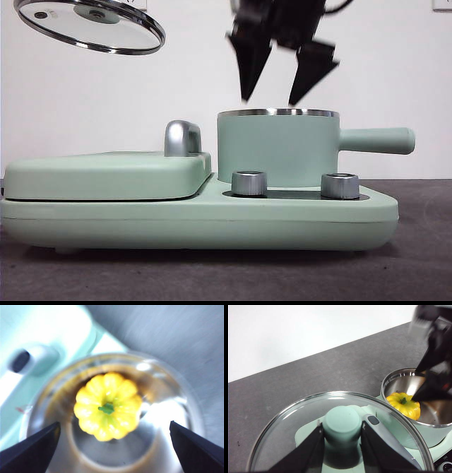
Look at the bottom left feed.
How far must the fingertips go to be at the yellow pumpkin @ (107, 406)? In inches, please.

Roughly 1.8 inches.

